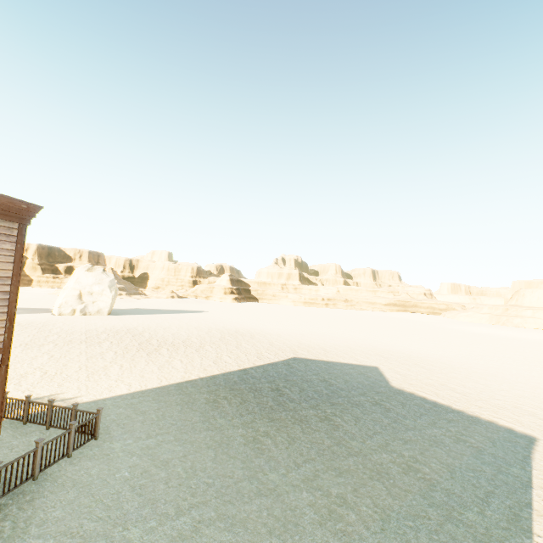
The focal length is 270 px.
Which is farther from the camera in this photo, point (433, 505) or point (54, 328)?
point (54, 328)

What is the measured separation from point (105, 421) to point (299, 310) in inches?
2598

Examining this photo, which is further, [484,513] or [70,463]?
[70,463]

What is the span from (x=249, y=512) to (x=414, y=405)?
35.8ft

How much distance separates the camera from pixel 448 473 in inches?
345

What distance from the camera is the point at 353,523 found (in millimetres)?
6551

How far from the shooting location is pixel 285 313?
2501 inches

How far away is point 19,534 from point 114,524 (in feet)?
5.88

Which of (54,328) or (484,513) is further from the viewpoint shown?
(54,328)

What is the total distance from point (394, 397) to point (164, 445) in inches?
473

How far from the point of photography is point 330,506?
23.1 feet

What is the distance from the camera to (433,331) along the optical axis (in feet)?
160

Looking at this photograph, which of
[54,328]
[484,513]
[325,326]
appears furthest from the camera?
[325,326]

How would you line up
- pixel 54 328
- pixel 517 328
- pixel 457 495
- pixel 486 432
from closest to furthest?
pixel 457 495 < pixel 486 432 < pixel 54 328 < pixel 517 328

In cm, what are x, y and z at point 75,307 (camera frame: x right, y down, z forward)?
(-2652, 489, 3681)

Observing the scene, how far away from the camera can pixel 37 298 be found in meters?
55.9

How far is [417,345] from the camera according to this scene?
106 ft

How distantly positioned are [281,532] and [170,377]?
1130 centimetres

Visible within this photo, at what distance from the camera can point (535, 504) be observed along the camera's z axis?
7.64 metres

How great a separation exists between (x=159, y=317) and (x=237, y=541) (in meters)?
38.3

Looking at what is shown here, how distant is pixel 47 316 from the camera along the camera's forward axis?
33938 millimetres

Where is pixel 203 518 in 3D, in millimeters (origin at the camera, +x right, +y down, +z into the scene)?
(-1608, 5821, 6391)

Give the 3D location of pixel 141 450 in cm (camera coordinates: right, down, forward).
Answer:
(-420, 578, 875)
